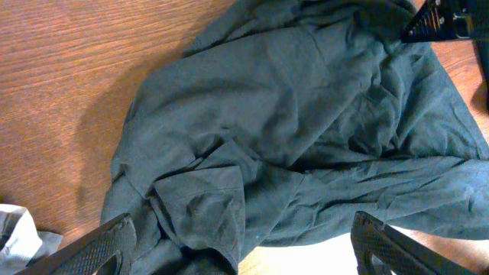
my fingertips and the grey garment at (x=304, y=126), less than 10cm apart? Write 1 for yes and 0 for no.

0

does the tool need to go right to center on the fabric at (x=27, y=244)
Write 1 for yes and 0 for no.

0

by how far is the fabric at (x=27, y=244) above or below the gripper axis in the wrist cam image
I need it in centimetres. Count up as positive.

-9.1

What is the projected distance from the fingertips to the fabric at (x=27, y=244) along the approach direction? I need it in centimetres.

6.7

